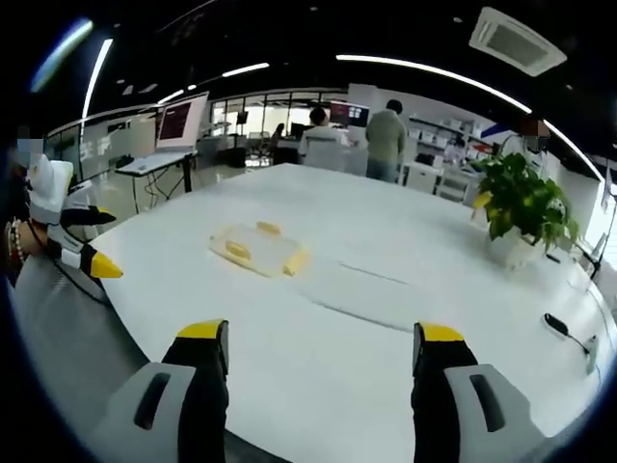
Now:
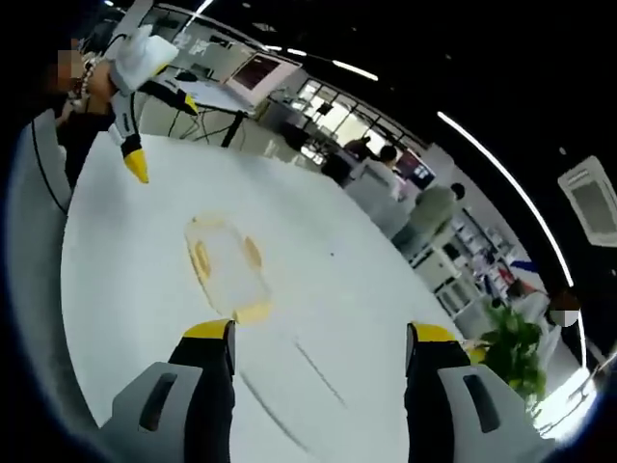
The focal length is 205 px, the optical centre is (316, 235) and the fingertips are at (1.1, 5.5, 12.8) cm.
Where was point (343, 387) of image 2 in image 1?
[399, 275]
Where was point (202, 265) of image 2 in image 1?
[240, 254]
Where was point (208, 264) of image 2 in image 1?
[245, 250]
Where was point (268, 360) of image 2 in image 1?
[328, 283]
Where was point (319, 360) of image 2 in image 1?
[366, 266]
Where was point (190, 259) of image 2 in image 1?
[225, 259]
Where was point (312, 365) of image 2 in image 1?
[363, 271]
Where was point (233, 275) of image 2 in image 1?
[264, 249]
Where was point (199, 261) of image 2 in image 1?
[235, 254]
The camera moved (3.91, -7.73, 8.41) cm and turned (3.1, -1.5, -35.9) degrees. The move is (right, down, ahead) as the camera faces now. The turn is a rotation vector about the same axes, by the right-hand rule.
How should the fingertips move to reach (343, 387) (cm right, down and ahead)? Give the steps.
In image 1: (399, 275)
Lens distortion: too large to triangulate
Depth: about 26.5 cm
Right of the camera: about 4.5 cm
Down from the camera: about 24.9 cm
Offset = (right, down, depth) - fingertips = (4.5, 24.9, 26.5) - (1.1, 5.5, 12.8) = (3.4, 19.4, 13.7) cm
Between the fingers? no
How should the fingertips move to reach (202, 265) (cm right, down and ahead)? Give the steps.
In image 1: (240, 254)
Lens distortion: too large to triangulate
Depth: about 26.3 cm
Right of the camera: about -16.5 cm
Down from the camera: about 4.5 cm
Offset = (right, down, depth) - fingertips = (-16.5, 4.5, 26.3) - (1.1, 5.5, 12.8) = (-17.6, -1.0, 13.5) cm
Between the fingers? no
